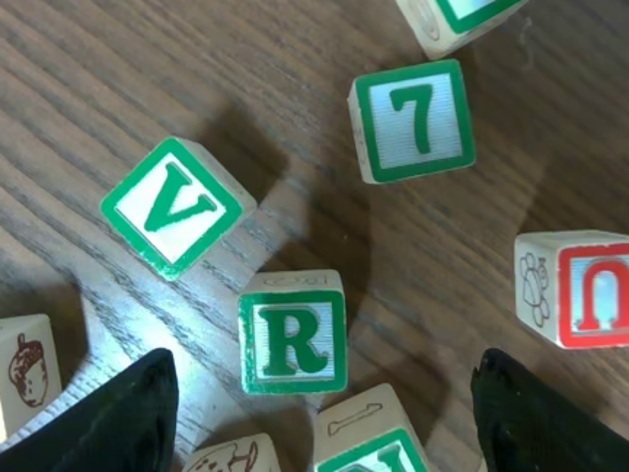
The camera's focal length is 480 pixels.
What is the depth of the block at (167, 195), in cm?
13.1
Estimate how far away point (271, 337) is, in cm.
13.4
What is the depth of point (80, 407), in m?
0.070
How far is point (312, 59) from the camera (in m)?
0.159
